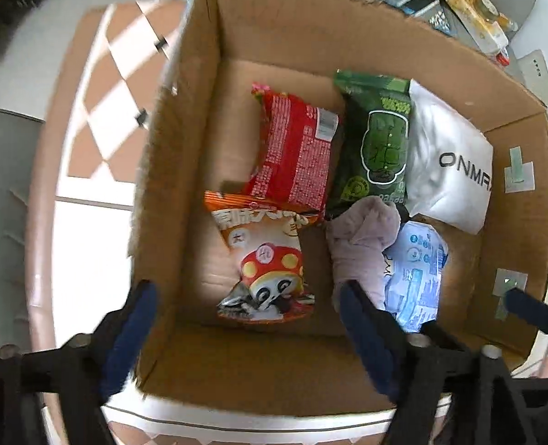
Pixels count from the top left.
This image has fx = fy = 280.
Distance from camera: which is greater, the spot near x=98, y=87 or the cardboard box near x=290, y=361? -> That's the spot near x=98, y=87.
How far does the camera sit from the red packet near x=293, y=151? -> 0.187 metres.
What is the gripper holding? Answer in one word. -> Nothing
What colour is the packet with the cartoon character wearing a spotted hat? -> The packet is mostly orange.
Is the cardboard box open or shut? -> The cardboard box is open at the top.
